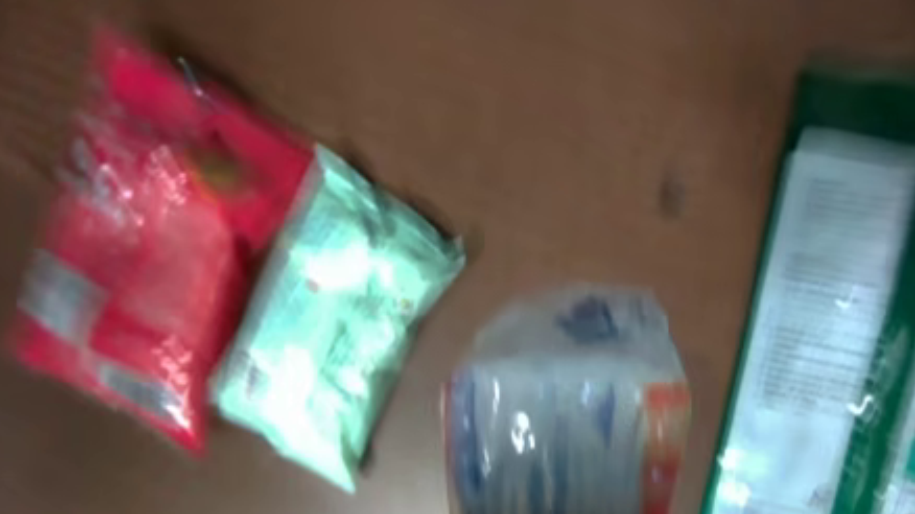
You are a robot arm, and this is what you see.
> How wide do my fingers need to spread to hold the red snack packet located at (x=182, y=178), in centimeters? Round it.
Something like 10cm.
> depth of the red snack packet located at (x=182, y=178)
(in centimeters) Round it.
It's about 31cm away.
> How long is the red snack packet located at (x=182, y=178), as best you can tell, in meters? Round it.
Approximately 0.16m.
